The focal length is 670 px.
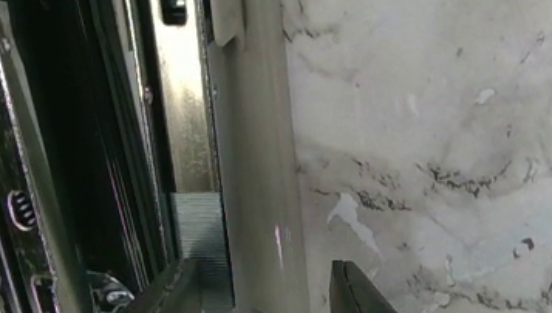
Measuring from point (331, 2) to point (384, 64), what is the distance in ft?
0.06

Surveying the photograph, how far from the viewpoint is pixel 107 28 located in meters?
0.16

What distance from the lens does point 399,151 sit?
16.2 centimetres

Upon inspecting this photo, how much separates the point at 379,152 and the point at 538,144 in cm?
3.7

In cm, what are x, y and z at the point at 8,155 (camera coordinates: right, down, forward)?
(-5.9, 0.0, 14.9)

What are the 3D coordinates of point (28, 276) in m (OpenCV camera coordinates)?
(-0.058, 0.028, 0.159)

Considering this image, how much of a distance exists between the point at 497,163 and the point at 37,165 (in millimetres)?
106

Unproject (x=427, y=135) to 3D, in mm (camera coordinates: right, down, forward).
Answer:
(36, -5, 159)

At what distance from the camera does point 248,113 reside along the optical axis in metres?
0.15

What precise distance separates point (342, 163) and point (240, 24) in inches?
1.73

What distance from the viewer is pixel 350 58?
0.16 meters

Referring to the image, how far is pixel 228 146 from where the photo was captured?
0.15 m

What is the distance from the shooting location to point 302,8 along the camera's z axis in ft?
0.51

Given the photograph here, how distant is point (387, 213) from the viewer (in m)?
0.17

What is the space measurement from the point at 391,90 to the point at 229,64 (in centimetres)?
3.9

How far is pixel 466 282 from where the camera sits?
17.1 centimetres

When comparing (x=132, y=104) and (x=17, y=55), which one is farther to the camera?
(x=132, y=104)

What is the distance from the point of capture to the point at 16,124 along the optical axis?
0.15 metres

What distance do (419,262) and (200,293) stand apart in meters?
0.06

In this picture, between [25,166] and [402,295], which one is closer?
[25,166]
